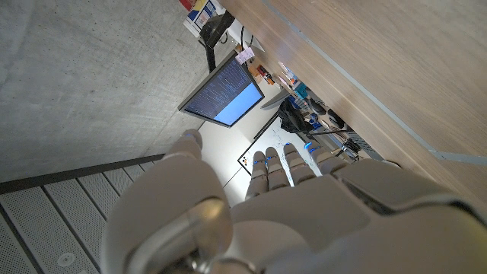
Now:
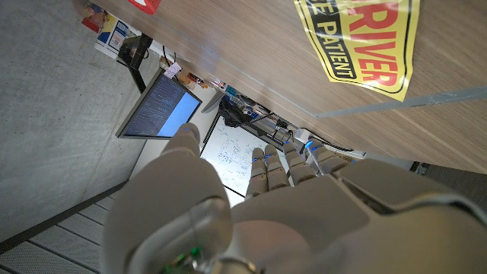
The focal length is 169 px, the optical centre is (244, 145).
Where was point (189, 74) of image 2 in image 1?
[259, 66]
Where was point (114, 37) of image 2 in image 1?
[201, 16]
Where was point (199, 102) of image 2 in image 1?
[262, 96]
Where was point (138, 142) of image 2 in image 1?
[197, 120]
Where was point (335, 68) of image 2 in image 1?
out of view
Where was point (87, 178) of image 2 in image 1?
[152, 138]
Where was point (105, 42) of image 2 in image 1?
[192, 19]
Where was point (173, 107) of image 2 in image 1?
[235, 95]
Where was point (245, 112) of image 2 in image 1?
[307, 119]
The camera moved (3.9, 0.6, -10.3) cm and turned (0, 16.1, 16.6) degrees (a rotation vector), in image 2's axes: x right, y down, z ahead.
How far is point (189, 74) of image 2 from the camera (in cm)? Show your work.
Same point in image 1: (259, 66)
Lens distortion: small, but non-square pixels can throw off triangulation
Depth by eye ≈ 168.4 cm
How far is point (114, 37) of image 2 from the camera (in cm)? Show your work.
Same point in image 1: (201, 16)
Lens distortion: small, but non-square pixels can throw off triangulation
Depth by eye ≈ 95.7 cm
